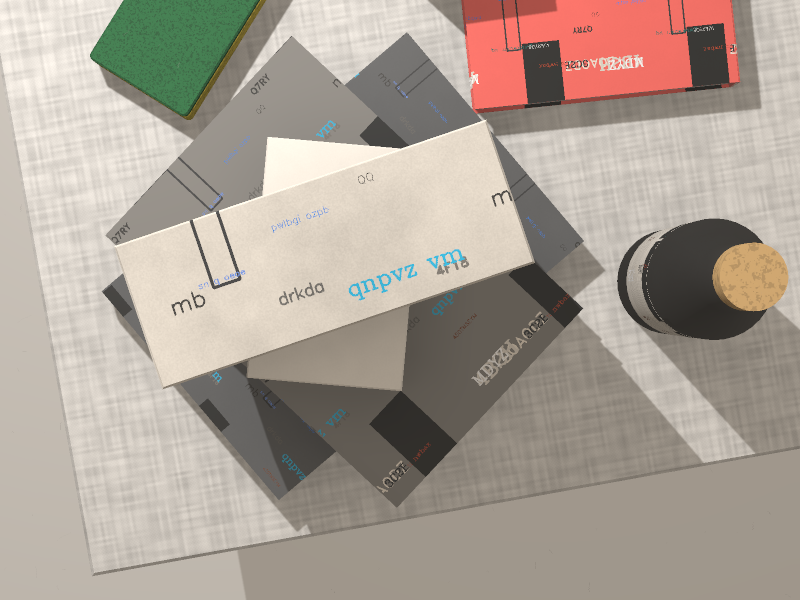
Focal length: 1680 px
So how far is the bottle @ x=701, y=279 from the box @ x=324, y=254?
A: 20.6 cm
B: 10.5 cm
A
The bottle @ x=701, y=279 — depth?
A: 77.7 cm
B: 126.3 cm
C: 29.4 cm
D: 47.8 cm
A
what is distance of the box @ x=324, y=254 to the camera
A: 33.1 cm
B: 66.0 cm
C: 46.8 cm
B
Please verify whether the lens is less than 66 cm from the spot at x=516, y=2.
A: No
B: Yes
A
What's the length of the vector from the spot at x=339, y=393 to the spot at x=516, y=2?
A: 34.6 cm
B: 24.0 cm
B
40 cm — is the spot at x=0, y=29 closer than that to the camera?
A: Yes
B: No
B
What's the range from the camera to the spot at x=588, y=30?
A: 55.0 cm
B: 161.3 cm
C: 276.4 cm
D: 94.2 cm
D
